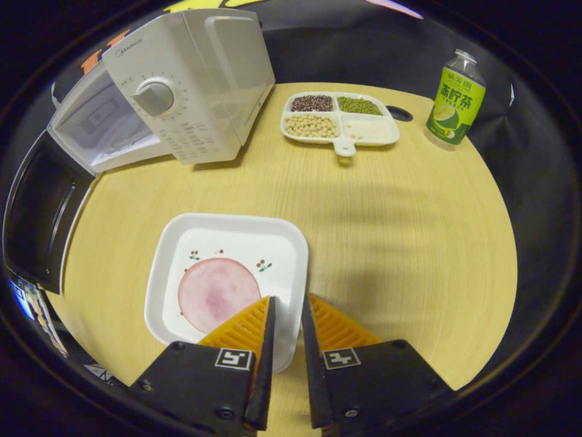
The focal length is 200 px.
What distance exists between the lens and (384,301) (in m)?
0.136

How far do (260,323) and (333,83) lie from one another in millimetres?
491

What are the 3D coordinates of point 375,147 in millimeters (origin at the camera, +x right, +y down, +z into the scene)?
(108, -102, 215)

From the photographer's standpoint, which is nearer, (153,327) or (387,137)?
(153,327)

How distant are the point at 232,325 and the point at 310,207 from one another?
0.134 metres

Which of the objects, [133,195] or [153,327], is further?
[133,195]

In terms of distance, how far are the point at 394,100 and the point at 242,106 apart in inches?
11.83

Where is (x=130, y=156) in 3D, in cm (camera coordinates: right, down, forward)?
(-28.0, -12.7, 23.6)

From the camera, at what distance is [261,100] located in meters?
0.264

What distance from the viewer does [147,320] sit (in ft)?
0.398

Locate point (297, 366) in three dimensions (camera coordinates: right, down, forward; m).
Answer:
(0.007, 0.137, 0.115)

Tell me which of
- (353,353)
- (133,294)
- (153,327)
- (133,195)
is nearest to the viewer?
(353,353)

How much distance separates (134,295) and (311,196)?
0.802 ft

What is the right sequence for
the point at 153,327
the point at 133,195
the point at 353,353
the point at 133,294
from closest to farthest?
the point at 353,353, the point at 153,327, the point at 133,294, the point at 133,195

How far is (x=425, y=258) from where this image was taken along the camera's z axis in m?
0.147

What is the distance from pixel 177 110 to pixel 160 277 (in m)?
0.183

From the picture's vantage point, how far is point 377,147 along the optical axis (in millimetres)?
215

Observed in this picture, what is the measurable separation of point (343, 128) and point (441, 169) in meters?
0.143

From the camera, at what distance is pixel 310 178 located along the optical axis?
20.2cm

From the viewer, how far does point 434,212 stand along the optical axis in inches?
6.54

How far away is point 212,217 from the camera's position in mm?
174

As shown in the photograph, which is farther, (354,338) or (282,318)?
(282,318)

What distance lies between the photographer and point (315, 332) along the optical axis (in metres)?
0.091
